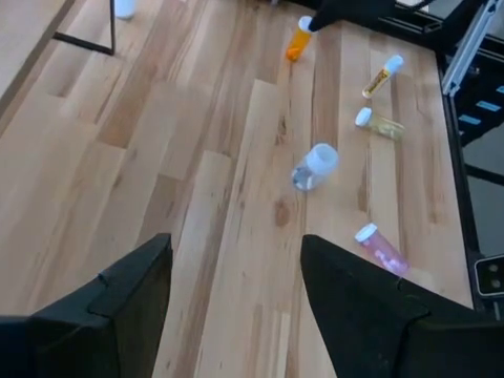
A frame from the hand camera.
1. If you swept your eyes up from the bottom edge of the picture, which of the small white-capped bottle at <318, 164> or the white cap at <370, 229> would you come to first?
the white cap
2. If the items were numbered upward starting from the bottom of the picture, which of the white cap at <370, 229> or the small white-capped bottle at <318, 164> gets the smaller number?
the white cap
